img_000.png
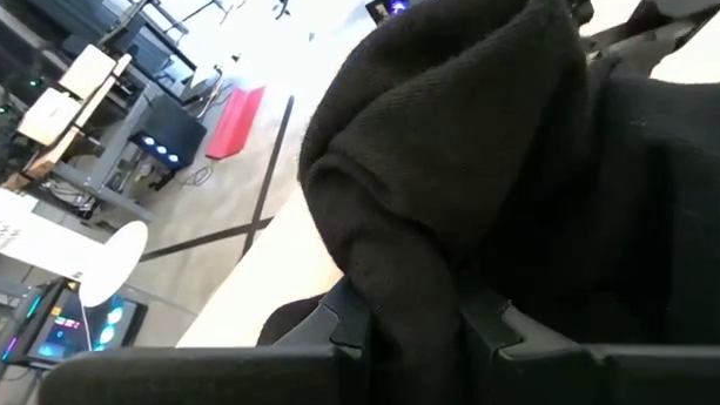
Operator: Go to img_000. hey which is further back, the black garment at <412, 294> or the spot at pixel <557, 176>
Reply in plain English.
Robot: Of the black garment at <412, 294> and the spot at pixel <557, 176>, the one farther from the camera is the spot at pixel <557, 176>.
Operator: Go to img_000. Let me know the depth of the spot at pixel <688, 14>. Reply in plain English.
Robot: Seen from the camera, the spot at pixel <688, 14> lies at a depth of 18.3 cm.
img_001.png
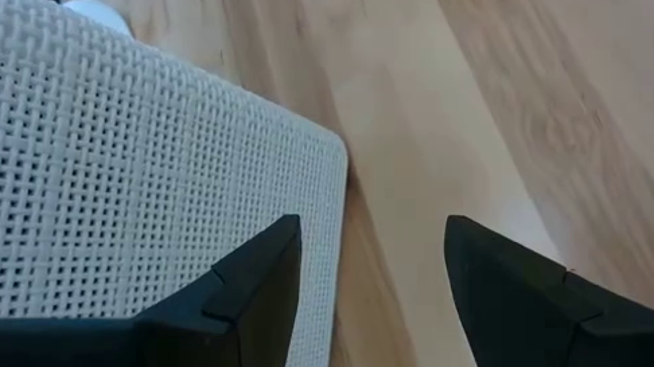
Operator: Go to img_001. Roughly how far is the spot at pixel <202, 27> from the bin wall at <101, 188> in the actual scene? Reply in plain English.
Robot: The distance from the spot at pixel <202, 27> to the bin wall at <101, 188> is 29.6 cm.
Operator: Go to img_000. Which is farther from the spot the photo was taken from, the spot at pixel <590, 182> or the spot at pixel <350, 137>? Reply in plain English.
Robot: Of the pair the spot at pixel <590, 182> and the spot at pixel <350, 137>, the one farther out is the spot at pixel <590, 182>.
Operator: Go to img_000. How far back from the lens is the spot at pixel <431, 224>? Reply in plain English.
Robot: In camera coordinates, the spot at pixel <431, 224> has a depth of 8.4 cm.
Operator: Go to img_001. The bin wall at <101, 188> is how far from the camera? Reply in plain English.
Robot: Seen from the camera, the bin wall at <101, 188> lies at a depth of 14.4 cm.
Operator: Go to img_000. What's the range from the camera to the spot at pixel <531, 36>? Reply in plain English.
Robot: The camera's distance to the spot at pixel <531, 36> comes out to 7.9 cm.
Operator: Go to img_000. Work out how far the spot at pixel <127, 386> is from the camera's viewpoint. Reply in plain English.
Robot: The spot at pixel <127, 386> has a depth from the camera of 3.6 cm.
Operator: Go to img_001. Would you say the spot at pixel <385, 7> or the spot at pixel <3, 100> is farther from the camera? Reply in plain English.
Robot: From the camera's viewpoint, the farther of the spot at pixel <385, 7> and the spot at pixel <3, 100> is the spot at pixel <385, 7>.
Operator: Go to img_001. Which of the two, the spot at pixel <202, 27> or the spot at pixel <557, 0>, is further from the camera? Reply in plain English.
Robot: Between the spot at pixel <202, 27> and the spot at pixel <557, 0>, the object deeper in the scene is the spot at pixel <202, 27>.
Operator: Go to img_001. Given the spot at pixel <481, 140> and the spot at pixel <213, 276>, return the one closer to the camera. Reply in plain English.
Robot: Out of the spot at pixel <481, 140> and the spot at pixel <213, 276>, closest to the camera is the spot at pixel <213, 276>.
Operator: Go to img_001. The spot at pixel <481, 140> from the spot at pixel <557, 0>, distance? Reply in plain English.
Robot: The 3D distance between the spot at pixel <481, 140> and the spot at pixel <557, 0> comes to 7.6 cm.
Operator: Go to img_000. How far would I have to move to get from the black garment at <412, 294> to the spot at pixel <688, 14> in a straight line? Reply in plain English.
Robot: The estimated distance from the spot at pixel <688, 14> to the black garment at <412, 294> is 21.5 cm.
